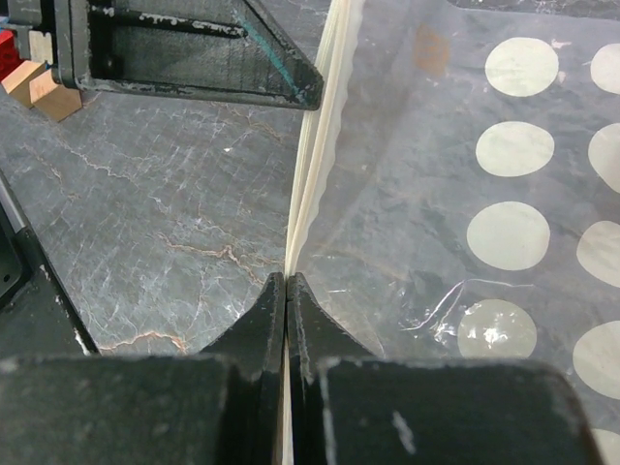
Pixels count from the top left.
What's the z-distance of the surface at 14,177 from the camera, in cm? Tell me briefly. -> 37.2 centimeters or so.
Judge whether the surface at 69,186 lies more than 70 centimeters away from the camera. -> No.
From the camera, how far is the surface at 166,106, in cm? Tell me briefly. -> Depth: 34.8 centimeters.
From this vantage point, how far off is the surface at 531,18, in cm? Answer in a sentence. -> I'd say 27.9 centimeters.
Please compare the surface at 157,345 and the surface at 256,74 and say which is nearer to the camera. Answer in a sentence. -> That's the surface at 256,74.
the depth at the surface at 16,96, in cm? Tell me briefly. -> Looks like 39.3 centimeters.
Using depth, how far is the surface at 157,345 from the surface at 256,74, in cm? Tell me briefly. -> 19.1 centimeters or so.
